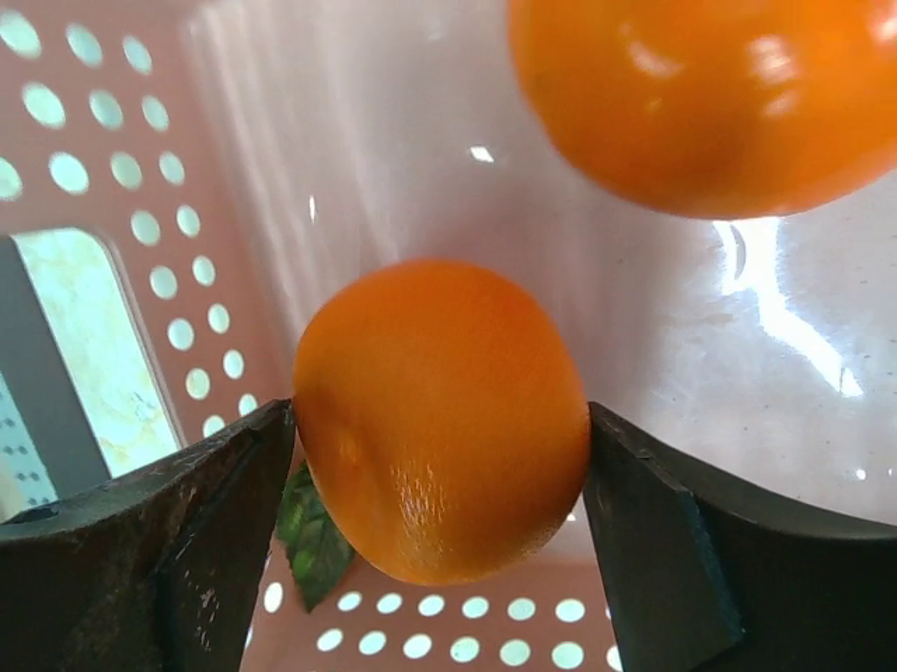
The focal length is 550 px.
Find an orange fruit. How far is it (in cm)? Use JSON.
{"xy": [440, 405], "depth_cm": 11.6}
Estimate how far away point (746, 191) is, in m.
0.101
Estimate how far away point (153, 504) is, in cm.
7.9
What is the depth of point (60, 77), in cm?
12.5
